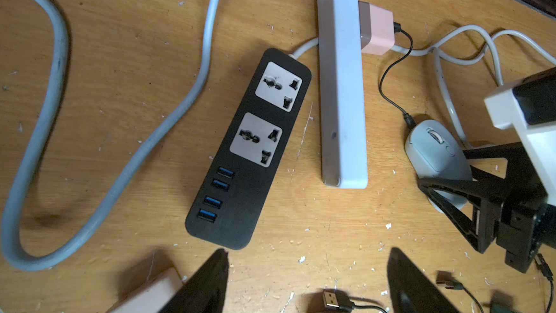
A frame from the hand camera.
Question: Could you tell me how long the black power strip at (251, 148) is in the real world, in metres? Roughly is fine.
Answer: approximately 0.16 m

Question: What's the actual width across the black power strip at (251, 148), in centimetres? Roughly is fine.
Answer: approximately 5 cm

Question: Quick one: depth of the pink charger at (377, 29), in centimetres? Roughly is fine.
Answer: approximately 22 cm

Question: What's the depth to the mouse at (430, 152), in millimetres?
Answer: approximately 244 mm

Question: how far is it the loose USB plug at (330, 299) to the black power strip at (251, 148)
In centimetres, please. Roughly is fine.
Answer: approximately 15 cm

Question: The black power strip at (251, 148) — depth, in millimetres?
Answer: approximately 175 mm

